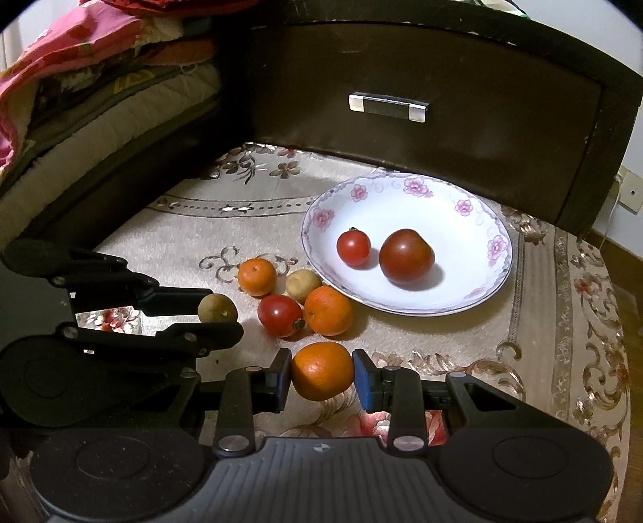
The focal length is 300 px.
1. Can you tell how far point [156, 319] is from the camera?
0.223m
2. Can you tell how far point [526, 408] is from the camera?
0.061m
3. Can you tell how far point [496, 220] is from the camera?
0.234m
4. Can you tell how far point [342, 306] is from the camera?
0.194m
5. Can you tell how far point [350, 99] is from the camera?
0.288m
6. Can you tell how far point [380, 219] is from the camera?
0.283m
